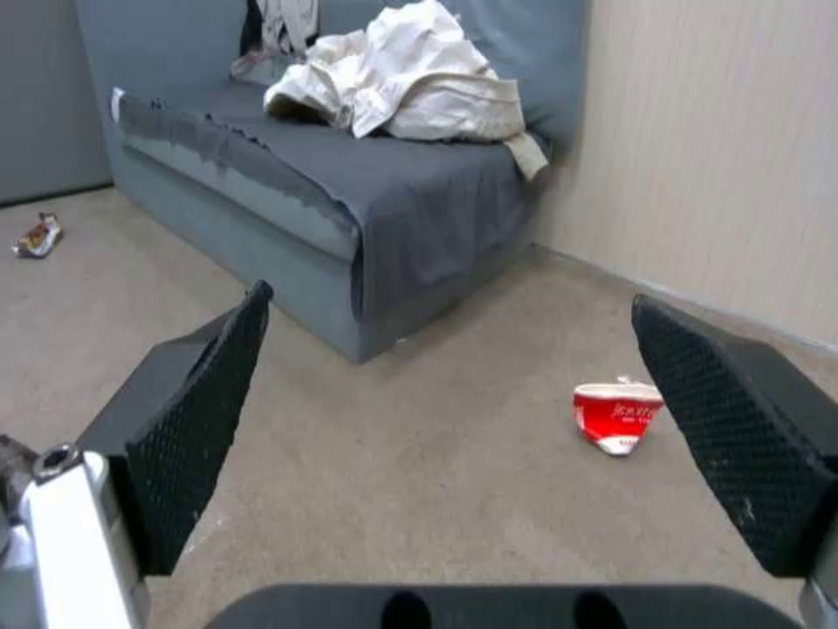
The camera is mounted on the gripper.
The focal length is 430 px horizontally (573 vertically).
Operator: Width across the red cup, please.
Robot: Roughly 0.12 m.
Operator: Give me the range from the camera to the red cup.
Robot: Roughly 0.69 m.
